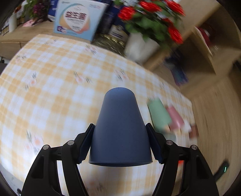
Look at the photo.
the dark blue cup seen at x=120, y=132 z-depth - 3.2 in
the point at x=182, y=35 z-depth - 10.4 in
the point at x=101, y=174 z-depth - 7.2 in
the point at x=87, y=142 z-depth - 3.3 in
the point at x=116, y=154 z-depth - 2.6 in
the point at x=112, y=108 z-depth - 4.1 in
